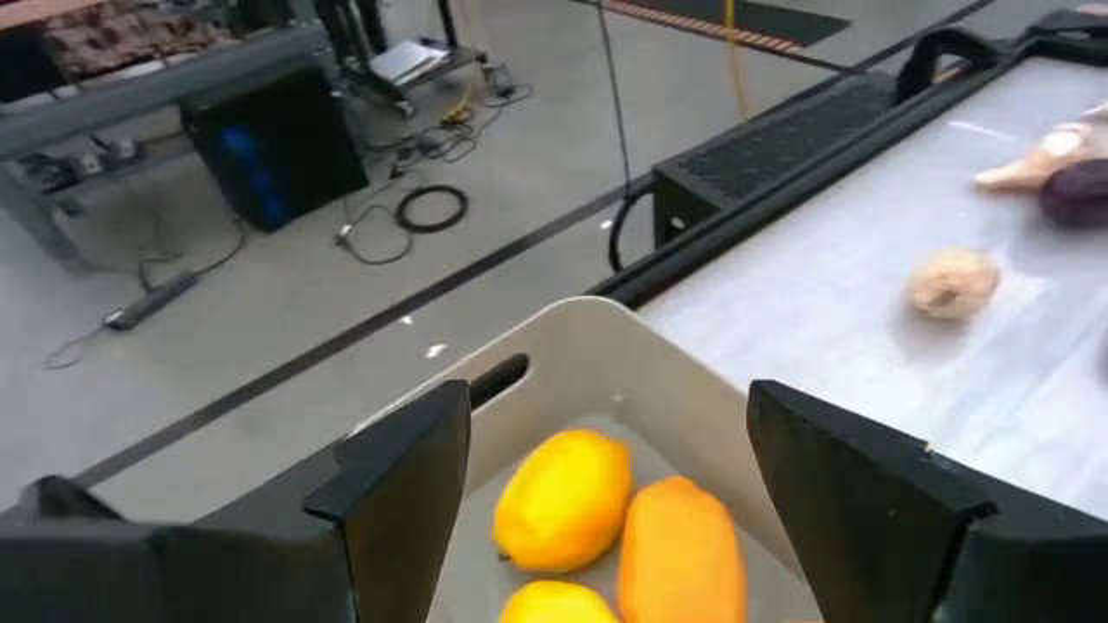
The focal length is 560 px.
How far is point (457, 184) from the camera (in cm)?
225.7
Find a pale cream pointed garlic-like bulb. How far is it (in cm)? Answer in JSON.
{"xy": [953, 286], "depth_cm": 31.0}
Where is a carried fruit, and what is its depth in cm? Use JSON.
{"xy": [566, 492], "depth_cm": 23.4}
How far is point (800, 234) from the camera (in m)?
0.406
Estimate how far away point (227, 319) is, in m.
1.840
